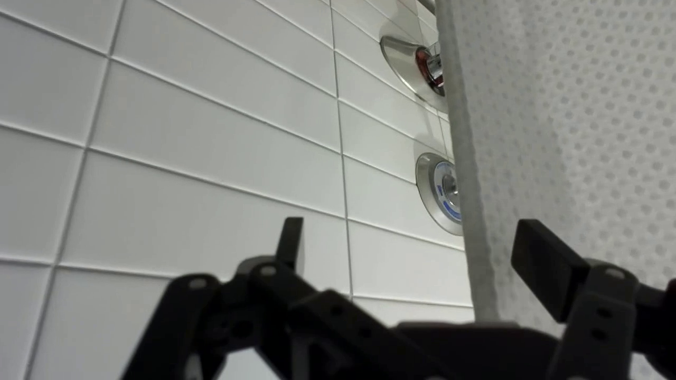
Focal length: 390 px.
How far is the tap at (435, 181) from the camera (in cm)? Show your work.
Real size ≈ 11.3 cm
Endpoints: (431, 152), (444, 231)
Apparent size = √((444 - 431)² + (231 - 152)²) = 80 px
Distance from the camera = focal length × real size / apparent size = 390 × 11.3 / 80 = 55.1 cm
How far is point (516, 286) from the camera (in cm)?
17.6
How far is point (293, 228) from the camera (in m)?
0.140
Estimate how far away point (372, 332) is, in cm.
8.3
